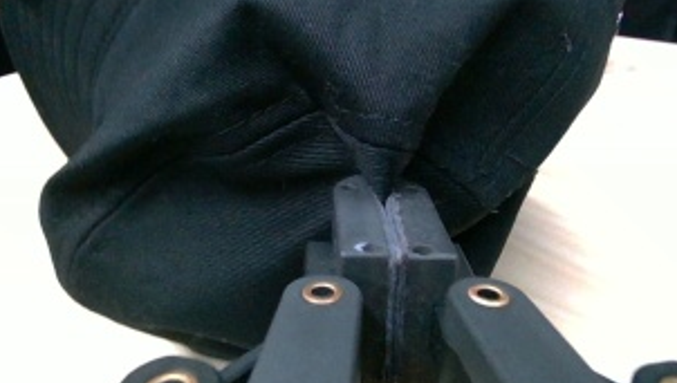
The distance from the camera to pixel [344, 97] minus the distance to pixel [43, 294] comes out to -16.0 cm.
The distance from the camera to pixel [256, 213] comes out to 11.1 cm.
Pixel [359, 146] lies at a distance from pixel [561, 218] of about 19.7 cm.
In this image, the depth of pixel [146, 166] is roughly 11.0 cm.
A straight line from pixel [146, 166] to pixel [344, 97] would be 5.1 cm long.
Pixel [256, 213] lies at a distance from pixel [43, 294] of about 19.9 cm.
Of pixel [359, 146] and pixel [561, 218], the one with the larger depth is pixel [561, 218].
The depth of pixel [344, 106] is 9.1 cm.
